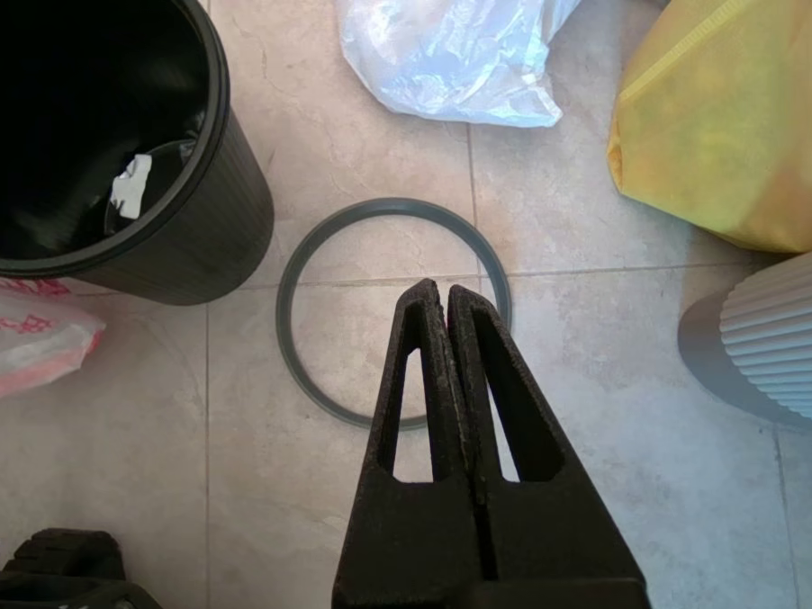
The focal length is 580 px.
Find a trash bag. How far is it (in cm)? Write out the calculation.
Location: (446, 57)
Endpoints: (349, 63), (545, 63)
Size in pixels = 545 - 349 = 196 px
Physical size: about 20.8 cm
Distance = focal length * physical size / size in pixels = 580 * 20.8 / 196 = 61.6 cm
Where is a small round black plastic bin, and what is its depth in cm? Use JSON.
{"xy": [26, 91], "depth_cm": 51.3}
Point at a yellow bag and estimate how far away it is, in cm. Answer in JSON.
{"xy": [782, 140], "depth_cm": 46.0}
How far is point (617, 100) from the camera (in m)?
0.615
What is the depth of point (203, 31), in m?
0.406
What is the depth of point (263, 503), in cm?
61.0
